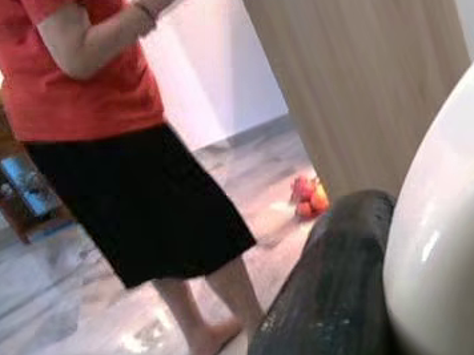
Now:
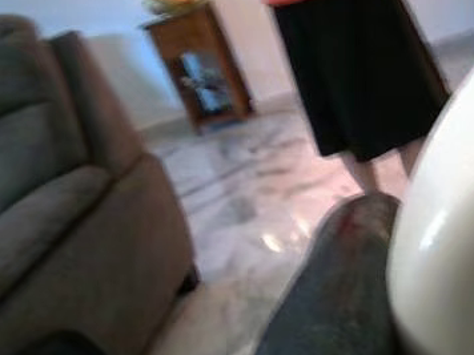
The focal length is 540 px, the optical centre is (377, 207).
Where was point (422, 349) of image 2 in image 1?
on the gripper
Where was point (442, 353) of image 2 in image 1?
on the gripper
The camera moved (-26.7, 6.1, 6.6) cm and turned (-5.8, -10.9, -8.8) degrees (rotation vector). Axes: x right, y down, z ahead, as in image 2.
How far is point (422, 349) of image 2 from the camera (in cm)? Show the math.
Same point in image 1: it moves with the camera, so can't triangulate
Depth ≈ 6.0 cm
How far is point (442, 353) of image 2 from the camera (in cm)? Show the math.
Same point in image 1: it moves with the camera, so can't triangulate
Depth ≈ 6.0 cm
